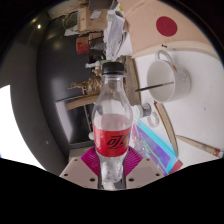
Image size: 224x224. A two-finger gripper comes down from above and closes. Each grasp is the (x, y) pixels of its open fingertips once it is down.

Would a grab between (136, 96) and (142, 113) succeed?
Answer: No

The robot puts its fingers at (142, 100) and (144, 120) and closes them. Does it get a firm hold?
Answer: Yes

